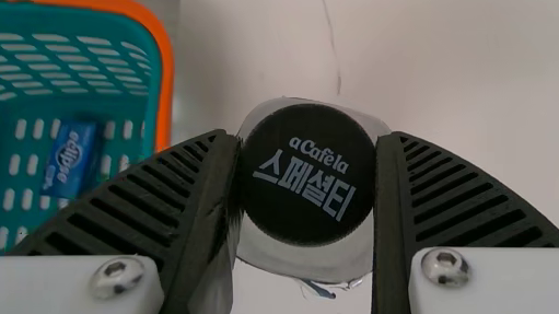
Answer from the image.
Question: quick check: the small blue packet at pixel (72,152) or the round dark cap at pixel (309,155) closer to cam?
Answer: round dark cap

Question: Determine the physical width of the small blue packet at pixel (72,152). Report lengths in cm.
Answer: 4.2

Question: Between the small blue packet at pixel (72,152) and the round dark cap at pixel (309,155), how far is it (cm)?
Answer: 39.7

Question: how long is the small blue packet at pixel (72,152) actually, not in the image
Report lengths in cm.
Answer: 7.5

